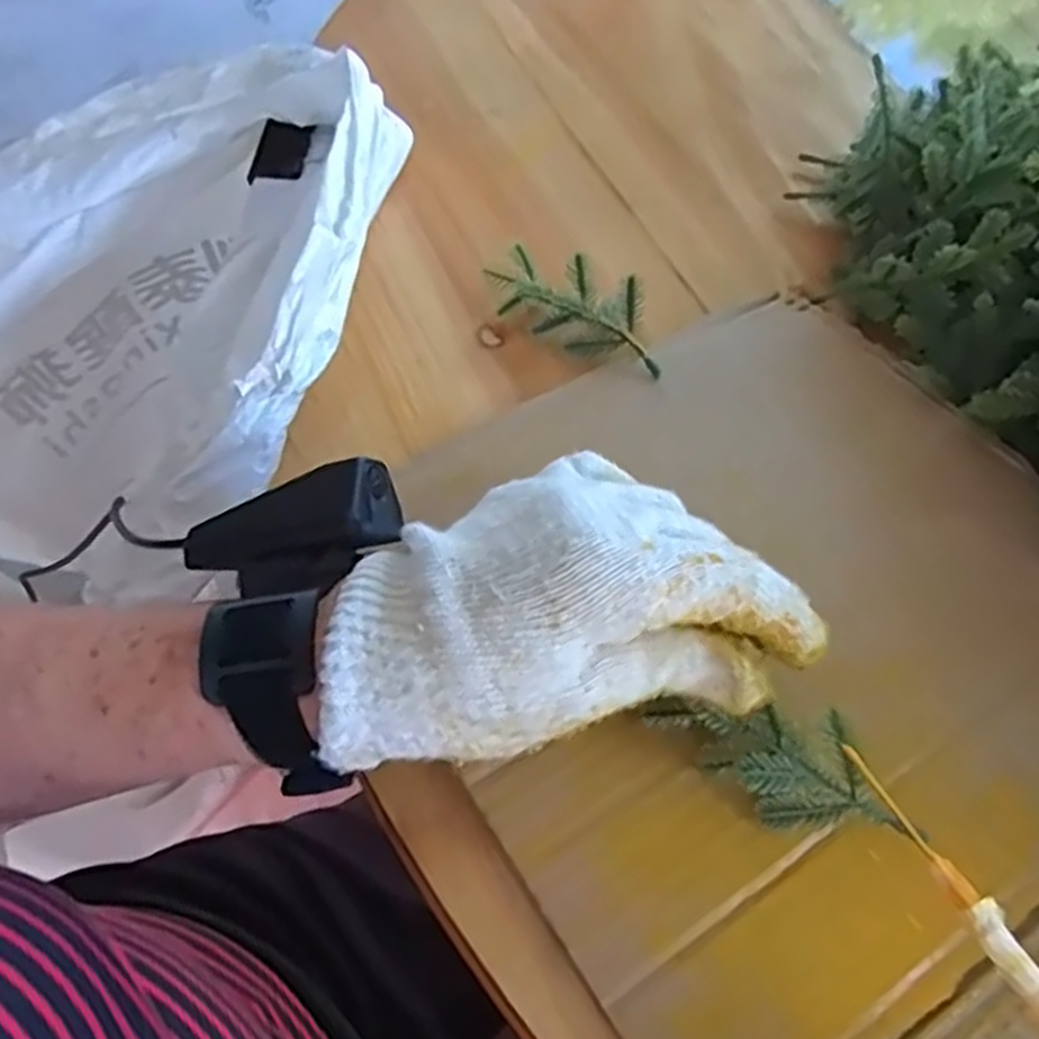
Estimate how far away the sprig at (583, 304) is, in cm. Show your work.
Edge pixels: (485, 270), (659, 376)
Physical span: about 9.2 cm
Apparent span = sqrt((659 - 485)^2 + (376 - 270)^2) = 204 px
Focal length: about 880 px
Depth = focal length * physical span / apparent span = 880 * 9.2 / 204 = 39.7 cm
